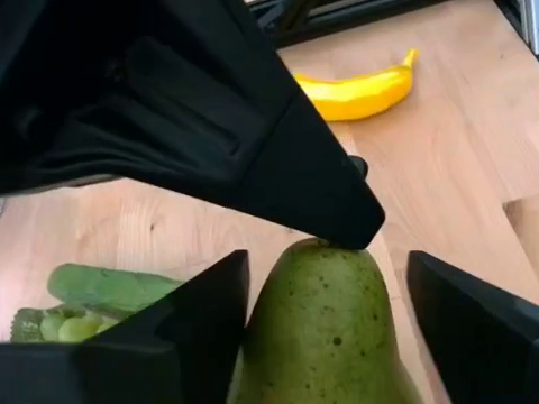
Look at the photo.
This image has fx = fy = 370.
To get to the fruit located at 350,99, does the green pear located at 321,358 need to travel up or down in the frame?
Answer:
Up
What depth direction, closer to the camera or farther from it, takes the green pear located at 321,358 to the fruit located at 350,99?
Answer:
Farther
Is moving the gripper left a move toward the fruit located at 350,99?
Answer:
No
